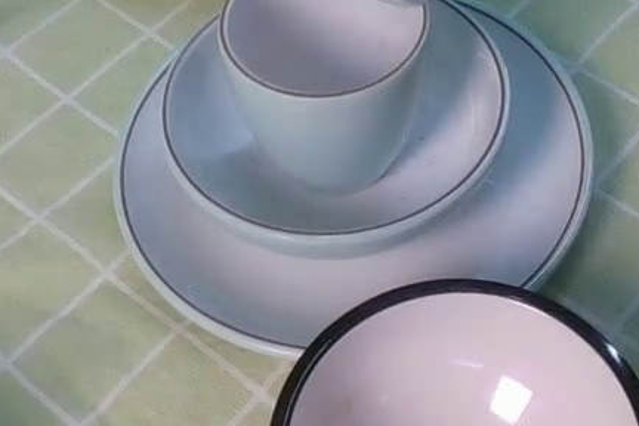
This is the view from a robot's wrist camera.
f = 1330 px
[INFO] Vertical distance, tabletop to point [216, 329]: 2.0 cm
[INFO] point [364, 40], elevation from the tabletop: 7.5 cm
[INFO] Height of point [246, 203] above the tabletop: 3.9 cm
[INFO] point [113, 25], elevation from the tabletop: 0.0 cm
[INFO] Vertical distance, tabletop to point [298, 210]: 3.1 cm
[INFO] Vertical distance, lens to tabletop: 41.6 cm
